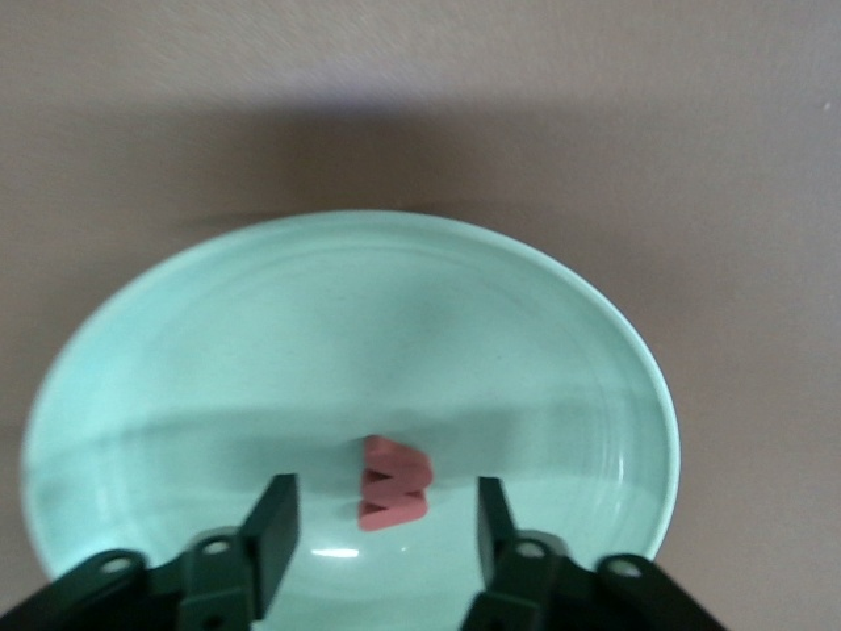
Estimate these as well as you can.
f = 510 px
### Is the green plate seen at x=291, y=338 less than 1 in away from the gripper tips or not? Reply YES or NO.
NO

